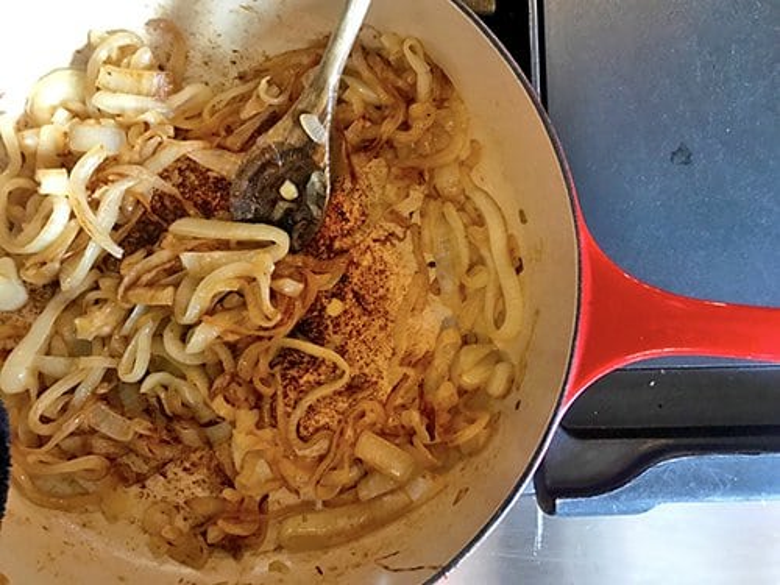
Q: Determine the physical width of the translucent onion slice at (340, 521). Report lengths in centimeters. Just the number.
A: 1.4
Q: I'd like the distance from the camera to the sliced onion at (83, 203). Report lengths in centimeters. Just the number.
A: 59.2
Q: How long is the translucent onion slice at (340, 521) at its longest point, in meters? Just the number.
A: 0.054
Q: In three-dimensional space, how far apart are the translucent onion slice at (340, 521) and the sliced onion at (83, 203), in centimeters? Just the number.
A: 16.0
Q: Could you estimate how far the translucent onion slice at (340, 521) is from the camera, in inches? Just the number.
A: 23.7
